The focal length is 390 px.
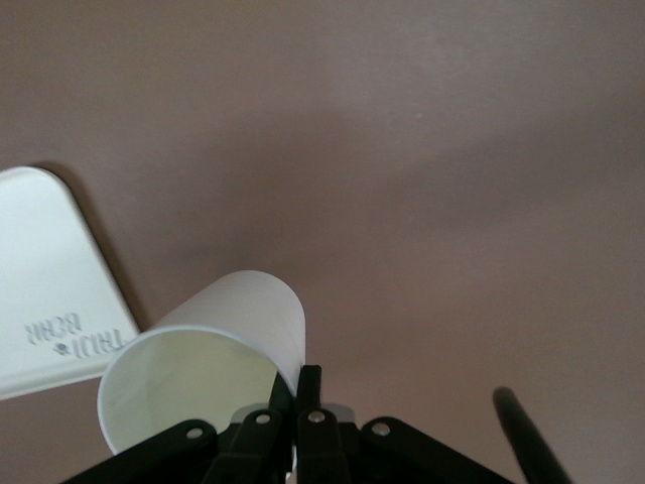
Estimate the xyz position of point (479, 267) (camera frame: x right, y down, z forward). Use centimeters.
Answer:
(14.5, 2.3, 36.5)

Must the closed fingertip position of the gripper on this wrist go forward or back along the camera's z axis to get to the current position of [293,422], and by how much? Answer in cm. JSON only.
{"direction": "back", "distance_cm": 3.7}

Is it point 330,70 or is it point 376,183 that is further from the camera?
point 376,183

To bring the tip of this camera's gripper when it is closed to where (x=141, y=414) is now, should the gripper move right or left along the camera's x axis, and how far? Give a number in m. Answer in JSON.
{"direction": "left", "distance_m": 0.063}

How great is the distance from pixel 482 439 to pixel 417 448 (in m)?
0.403

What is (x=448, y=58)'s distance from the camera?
1.008ft

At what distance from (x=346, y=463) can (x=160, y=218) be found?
0.319 m

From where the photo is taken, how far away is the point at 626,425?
0.421m

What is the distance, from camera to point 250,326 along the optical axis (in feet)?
0.459

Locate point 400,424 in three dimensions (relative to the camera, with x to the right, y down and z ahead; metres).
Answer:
(0.022, 0.052, 0.112)

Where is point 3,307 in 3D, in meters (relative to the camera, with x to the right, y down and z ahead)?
(-0.326, 0.064, 0.392)

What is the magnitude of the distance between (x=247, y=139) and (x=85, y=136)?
142 millimetres

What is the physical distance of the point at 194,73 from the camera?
0.316 metres

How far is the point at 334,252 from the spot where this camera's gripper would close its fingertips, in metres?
0.208

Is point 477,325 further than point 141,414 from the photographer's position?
Yes

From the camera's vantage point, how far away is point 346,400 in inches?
16.59

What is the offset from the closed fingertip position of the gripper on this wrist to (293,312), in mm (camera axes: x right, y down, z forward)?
(-4, -27, 21)

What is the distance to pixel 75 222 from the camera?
35.7 centimetres

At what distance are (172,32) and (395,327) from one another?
326 mm

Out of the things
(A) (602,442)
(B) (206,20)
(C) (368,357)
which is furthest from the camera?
(A) (602,442)

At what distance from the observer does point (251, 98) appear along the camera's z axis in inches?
12.66

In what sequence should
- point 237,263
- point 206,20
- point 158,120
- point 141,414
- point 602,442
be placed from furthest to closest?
1. point 602,442
2. point 237,263
3. point 158,120
4. point 206,20
5. point 141,414

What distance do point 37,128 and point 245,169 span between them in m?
0.182

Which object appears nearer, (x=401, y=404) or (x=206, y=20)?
(x=206, y=20)

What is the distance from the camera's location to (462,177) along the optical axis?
0.338 metres

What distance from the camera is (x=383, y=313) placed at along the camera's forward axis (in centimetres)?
38.5

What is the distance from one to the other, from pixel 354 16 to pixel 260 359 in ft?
0.854
